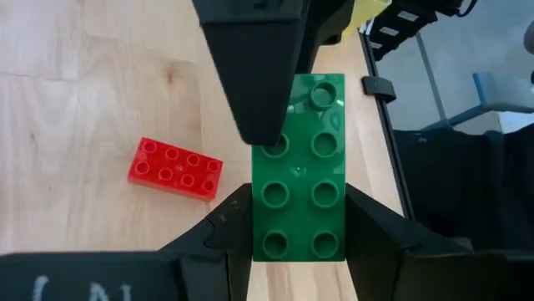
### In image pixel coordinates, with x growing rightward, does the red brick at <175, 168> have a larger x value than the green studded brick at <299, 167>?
No.

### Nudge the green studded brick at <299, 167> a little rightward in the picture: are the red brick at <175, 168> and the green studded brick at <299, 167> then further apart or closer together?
Further apart.

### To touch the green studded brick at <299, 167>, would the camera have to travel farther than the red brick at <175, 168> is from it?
No.

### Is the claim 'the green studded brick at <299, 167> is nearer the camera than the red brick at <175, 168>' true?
Yes.

